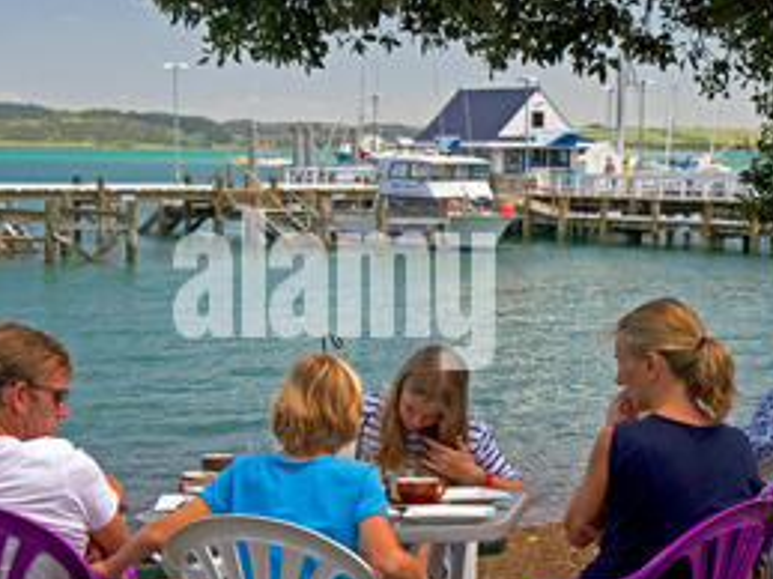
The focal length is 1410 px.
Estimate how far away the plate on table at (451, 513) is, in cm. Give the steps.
Opposite edges: (393, 513), (495, 513)
Actual size ≈ 26.6 cm
Size in pixels = 495 - 393 = 102 px
Depth = focal length * actual size / size in pixels = 1410 * 26.6 / 102 = 367.7 cm
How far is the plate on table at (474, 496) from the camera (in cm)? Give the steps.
Opposite edges: (442, 495), (509, 495)
Actual size ≈ 18.5 cm
Size in pixels = 509 - 442 = 67 px
Depth = focal length * actual size / size in pixels = 1410 * 18.5 / 67 = 389.3 cm
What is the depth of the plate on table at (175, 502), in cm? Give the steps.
Opposite edges: (155, 502), (192, 498)
Actual size ≈ 9.9 cm
Size in pixels = sqrt((192 - 155)^2 + (502 - 498)^2) = 37 px
Depth = focal length * actual size / size in pixels = 1410 * 9.9 / 37 = 377.3 cm
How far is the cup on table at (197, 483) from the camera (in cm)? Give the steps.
Opposite edges: (179, 477), (216, 476)
Actual size ≈ 10.9 cm
Size in pixels = sqrt((216 - 179)^2 + (477 - 476)^2) = 37 px
Depth = focal length * actual size / size in pixels = 1410 * 10.9 / 37 = 415.4 cm
